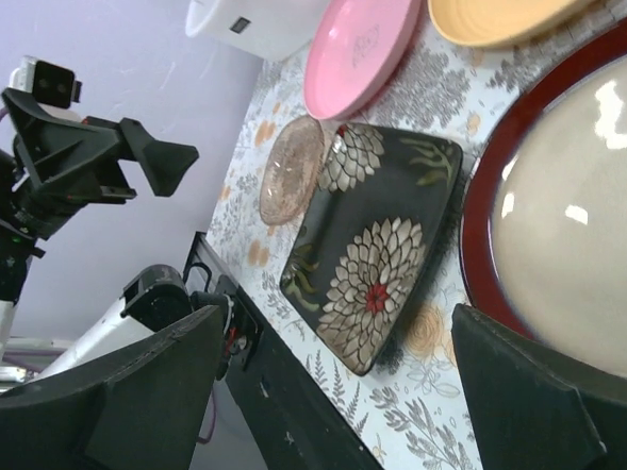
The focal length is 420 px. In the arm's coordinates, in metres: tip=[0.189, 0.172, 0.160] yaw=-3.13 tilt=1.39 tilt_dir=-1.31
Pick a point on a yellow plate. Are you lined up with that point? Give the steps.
Yellow plate: pixel (479, 23)
Going straight down, the gripper lands at: (556, 356)
Offset right in the picture ≈ -0.003 m
Offset up in the picture ≈ 0.256 m
Picture right, in the arm's axes = (cos(yaw), sin(yaw)) = (cos(-3.13), sin(-3.13)) = (-1.000, -0.012)
Picture up, in the arm's axes = (-sin(yaw), cos(yaw)) = (0.012, -1.000)
Move = offset right × picture right + offset up × picture up = -0.003 × (-1.000, -0.012) + 0.256 × (0.012, -1.000) = (0.006, -0.256) m
New position = tip + move = (0.189, 0.172) + (0.006, -0.256) = (0.195, -0.084) m
Distance to move = √(0.006² + (-0.256)²) = 0.256 m
Lined up (within 0.02 m)? 0.256 ≥ 0.02, so no
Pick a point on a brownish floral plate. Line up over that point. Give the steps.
Brownish floral plate: pixel (360, 255)
Going straight down, the gripper lands at: (556, 356)
Offset right in the picture ≈ -0.158 m
Offset up in the picture ≈ 0.112 m
Picture right, in the arm's axes = (cos(yaw), sin(yaw)) = (cos(-3.13), sin(-3.13)) = (-1.000, -0.012)
Picture up, in the arm's axes = (-sin(yaw), cos(yaw)) = (0.012, -1.000)
Move = offset right × picture right + offset up × picture up = -0.158 × (-1.000, -0.012) + 0.112 × (0.012, -1.000) = (0.159, -0.110) m
New position = tip + move = (0.189, 0.172) + (0.159, -0.110) = (0.348, 0.062) m
Distance to move = √(0.159² + (-0.110)²) = 0.193 m
Lined up to begin with (within 0.02 m)? 0.193 ≥ 0.02, so no
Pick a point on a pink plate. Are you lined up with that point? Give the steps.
Pink plate: pixel (363, 36)
Going straight down, the gripper lands at: (556, 356)
Offset right in the picture ≈ -0.149 m
Offset up in the picture ≈ 0.388 m
Picture right, in the arm's axes = (cos(yaw), sin(yaw)) = (cos(-3.13), sin(-3.13)) = (-1.000, -0.012)
Picture up, in the arm's axes = (-sin(yaw), cos(yaw)) = (0.012, -1.000)
Move = offset right × picture right + offset up × picture up = -0.149 × (-1.000, -0.012) + 0.388 × (0.012, -1.000) = (0.154, -0.386) m
New position = tip + move = (0.189, 0.172) + (0.154, -0.386) = (0.343, -0.214) m
Distance to move = √(0.154² + (-0.386)²) = 0.416 m
Lined up (within 0.02 m)? 0.416 ≥ 0.02, so no
